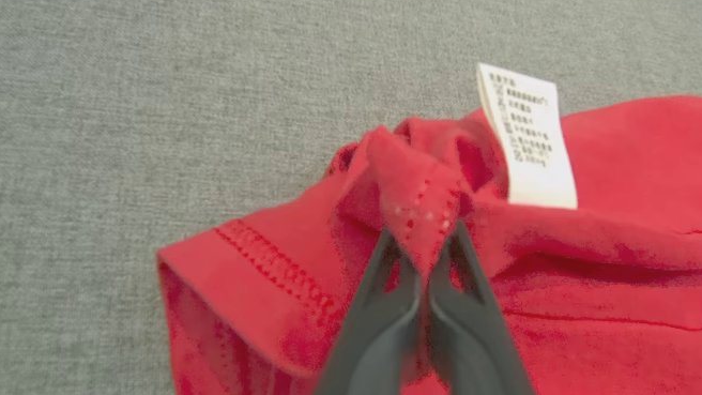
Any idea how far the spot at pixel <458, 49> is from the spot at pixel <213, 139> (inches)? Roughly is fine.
4
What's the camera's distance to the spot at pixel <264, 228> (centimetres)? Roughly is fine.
14
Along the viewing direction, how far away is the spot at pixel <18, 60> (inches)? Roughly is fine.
6
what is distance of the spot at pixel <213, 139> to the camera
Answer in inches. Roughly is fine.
6
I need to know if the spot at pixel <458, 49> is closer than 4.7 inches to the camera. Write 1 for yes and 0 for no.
0
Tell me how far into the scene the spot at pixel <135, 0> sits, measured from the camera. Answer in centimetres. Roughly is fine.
17
